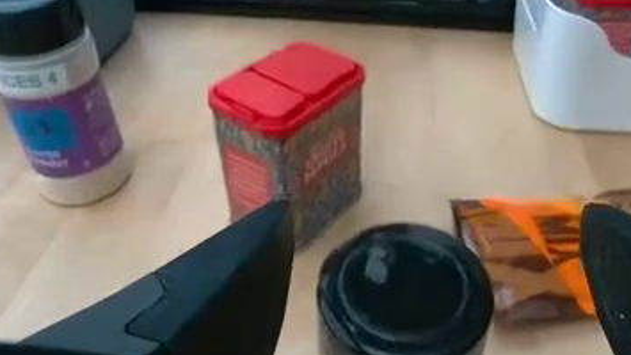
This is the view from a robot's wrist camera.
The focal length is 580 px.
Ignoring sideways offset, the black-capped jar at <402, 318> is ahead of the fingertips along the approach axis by 0.6 inches.
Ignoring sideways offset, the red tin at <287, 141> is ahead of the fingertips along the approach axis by 5.1 inches.
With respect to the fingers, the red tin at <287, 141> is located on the left.
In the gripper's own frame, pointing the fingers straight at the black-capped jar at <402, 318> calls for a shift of 0.2 inches to the left and 1.2 inches down.
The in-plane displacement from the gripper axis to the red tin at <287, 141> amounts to 2.0 inches to the left and 1.1 inches down.
